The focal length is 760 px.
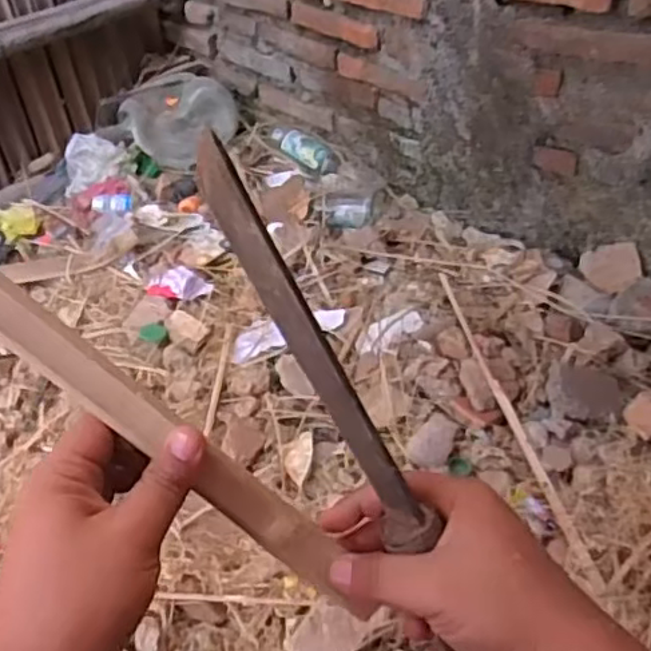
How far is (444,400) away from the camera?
106.6 cm

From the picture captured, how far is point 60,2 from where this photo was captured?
1465 millimetres

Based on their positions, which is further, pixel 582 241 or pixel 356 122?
pixel 356 122

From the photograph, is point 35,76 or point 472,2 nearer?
point 472,2

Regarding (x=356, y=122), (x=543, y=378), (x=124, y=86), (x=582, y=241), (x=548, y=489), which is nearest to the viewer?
(x=548, y=489)

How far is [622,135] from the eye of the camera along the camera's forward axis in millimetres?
1140

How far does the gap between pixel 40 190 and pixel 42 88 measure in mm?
205

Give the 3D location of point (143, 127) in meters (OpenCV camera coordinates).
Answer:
(-0.376, -0.410, 1.551)

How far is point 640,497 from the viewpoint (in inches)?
34.57

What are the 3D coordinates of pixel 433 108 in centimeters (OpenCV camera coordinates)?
(18.5, -37.1, 129.4)

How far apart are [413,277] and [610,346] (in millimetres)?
331

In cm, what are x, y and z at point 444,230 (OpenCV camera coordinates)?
(21.4, -17.1, 137.0)

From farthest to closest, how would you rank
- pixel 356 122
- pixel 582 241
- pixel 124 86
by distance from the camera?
pixel 124 86 > pixel 356 122 > pixel 582 241

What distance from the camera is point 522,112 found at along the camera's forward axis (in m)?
1.20

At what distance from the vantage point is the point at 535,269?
48.50 inches

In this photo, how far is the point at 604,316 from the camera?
1.16 meters

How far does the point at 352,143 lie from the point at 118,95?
548mm

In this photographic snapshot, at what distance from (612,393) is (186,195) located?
86.7 cm

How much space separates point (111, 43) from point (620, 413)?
1228 millimetres

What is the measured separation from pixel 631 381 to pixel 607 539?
11.75 inches

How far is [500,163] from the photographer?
4.185ft

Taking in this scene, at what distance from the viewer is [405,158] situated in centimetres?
140.1
